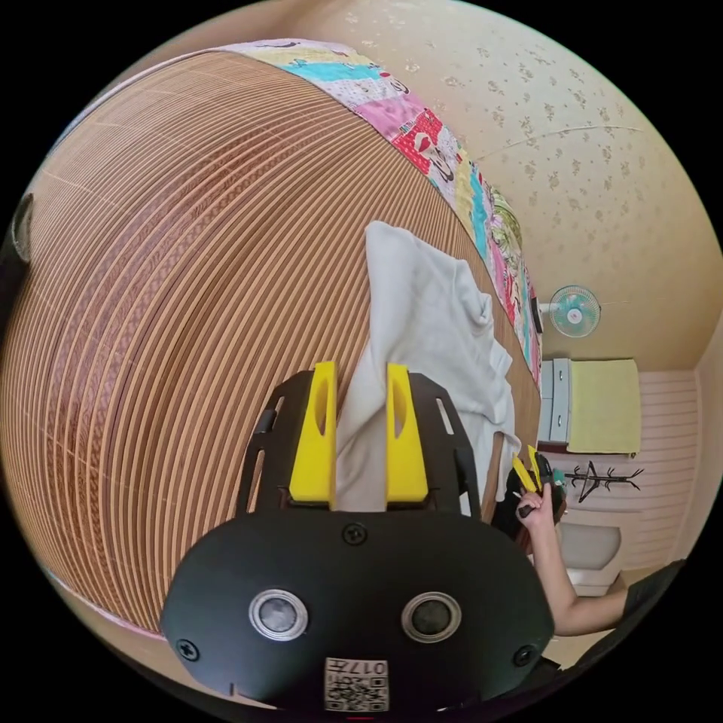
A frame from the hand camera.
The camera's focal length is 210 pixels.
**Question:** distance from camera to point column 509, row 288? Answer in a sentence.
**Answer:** Along the camera's viewing axis, point column 509, row 288 is 75.9 cm out.

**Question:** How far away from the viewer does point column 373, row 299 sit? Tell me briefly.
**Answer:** The camera depth at point column 373, row 299 is 20.5 cm.

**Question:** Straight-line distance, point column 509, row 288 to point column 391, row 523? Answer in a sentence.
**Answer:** The distance from point column 509, row 288 to point column 391, row 523 is 102.8 cm.

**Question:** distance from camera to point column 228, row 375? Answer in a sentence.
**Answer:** Looking through the camera, point column 228, row 375 is about 14.0 cm away.

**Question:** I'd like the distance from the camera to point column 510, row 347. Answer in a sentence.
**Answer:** Relative to the camera, point column 510, row 347 sits at a depth of 68.0 cm.

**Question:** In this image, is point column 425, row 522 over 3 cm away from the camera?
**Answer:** yes

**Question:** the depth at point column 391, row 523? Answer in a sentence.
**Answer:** Point column 391, row 523 appears at a camera distance of 4.8 cm.

